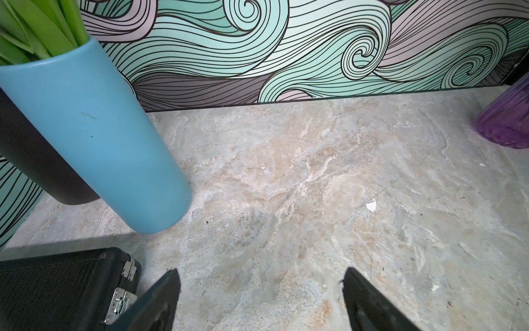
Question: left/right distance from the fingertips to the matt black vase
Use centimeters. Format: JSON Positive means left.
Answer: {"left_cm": 29.3}

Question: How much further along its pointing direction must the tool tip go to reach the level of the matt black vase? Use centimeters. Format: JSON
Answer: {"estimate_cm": 16.7}

